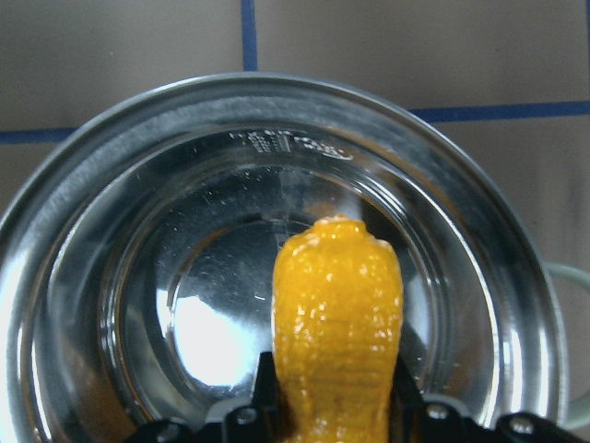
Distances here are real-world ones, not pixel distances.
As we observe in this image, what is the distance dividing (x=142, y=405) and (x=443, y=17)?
31.3 cm

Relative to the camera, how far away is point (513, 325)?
6.84 inches

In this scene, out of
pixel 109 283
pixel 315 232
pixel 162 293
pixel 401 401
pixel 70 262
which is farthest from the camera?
pixel 162 293

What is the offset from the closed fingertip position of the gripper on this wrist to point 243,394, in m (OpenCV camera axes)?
(-0.045, 0.047, 0.100)

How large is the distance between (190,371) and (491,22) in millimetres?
306

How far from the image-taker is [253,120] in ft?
0.597

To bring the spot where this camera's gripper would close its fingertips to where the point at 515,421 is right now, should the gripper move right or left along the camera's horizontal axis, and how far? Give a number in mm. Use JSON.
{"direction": "right", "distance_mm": 43}

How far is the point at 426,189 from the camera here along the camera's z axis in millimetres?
183

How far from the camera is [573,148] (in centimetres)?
29.3

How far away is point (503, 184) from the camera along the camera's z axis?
0.966ft

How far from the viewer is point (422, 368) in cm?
23.5

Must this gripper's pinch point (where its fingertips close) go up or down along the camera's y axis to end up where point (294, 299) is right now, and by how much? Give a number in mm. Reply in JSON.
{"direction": "up", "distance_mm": 35}

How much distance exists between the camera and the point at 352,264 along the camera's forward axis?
13.3cm

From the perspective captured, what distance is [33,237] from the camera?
176 mm

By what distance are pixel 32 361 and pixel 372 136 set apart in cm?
17.7

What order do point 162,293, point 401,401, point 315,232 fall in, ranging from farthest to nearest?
point 162,293 → point 315,232 → point 401,401

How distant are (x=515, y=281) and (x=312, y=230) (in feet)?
0.287

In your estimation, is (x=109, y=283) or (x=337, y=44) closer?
(x=109, y=283)

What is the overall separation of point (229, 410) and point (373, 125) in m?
0.119

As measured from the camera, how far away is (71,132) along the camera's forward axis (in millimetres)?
301

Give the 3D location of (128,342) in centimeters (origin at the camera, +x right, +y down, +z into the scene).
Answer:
(-9.8, 7.1, 24.3)

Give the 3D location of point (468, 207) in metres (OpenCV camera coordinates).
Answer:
(0.069, -0.005, 0.175)

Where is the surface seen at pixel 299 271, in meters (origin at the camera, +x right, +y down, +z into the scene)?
(0.000, 0.017, 0.136)

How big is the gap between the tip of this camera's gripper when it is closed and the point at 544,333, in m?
0.086

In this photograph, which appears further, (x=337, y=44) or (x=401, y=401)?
(x=337, y=44)

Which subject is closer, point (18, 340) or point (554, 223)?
point (18, 340)

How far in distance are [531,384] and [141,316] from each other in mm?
203
